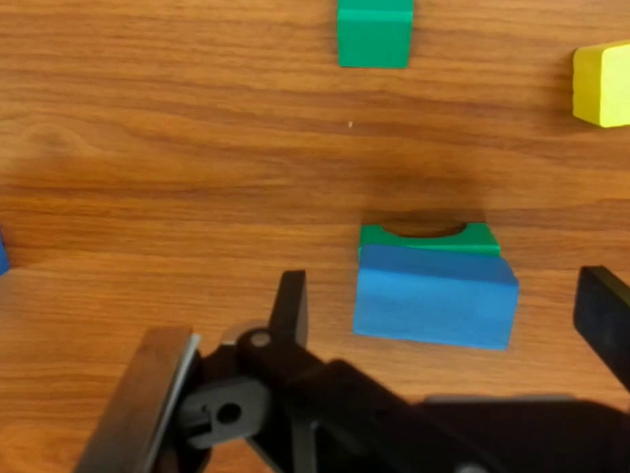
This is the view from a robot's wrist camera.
To grasp the blue rectangular block, what opening width is needed? Measure in centimeters. Digits only. 3.8
Checking: how far is the blue rectangular block from my camera right now? Measure in centimeters. Digits only. 18.8
Need the blue rectangular block's length. Measure in centimeters. Digits only. 6.0
For this image, determine the depth of the green arch. Measure in centimeters. Digits only. 22.1
Can you estimate how far the green arch near [479, 237] is from the blue rectangular block near [436, 298]? Measure in centimeters. Digits only. 4.7
